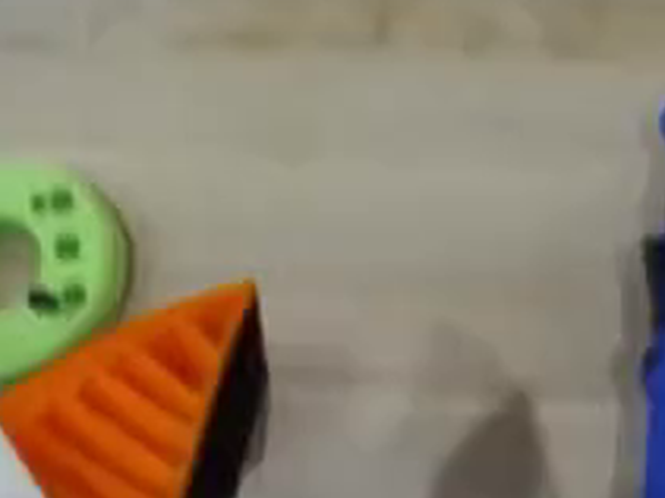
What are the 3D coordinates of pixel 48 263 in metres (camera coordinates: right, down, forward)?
(-0.103, 0.005, 0.445)

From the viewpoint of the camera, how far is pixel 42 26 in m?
0.499

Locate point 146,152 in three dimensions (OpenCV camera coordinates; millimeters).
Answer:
(-73, -39, 472)

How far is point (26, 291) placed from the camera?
46.2 cm

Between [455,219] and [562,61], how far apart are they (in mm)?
78

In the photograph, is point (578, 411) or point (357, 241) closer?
point (578, 411)

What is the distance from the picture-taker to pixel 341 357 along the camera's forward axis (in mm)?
433

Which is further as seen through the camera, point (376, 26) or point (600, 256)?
point (376, 26)

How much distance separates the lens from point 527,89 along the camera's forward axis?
45.0cm

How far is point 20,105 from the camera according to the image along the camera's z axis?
19.26 inches

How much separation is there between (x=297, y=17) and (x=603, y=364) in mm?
189

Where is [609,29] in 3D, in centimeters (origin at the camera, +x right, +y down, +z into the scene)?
(11.1, -8.8, 45.1)

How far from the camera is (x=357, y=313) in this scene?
17.20 inches

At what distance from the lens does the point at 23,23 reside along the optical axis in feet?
1.644

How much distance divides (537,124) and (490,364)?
9.7 cm

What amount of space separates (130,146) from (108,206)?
0.097 ft

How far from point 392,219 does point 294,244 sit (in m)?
0.039

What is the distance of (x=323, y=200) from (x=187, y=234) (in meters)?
0.054

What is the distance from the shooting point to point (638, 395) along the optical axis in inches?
16.08

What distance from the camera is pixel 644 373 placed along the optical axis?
1.264 ft
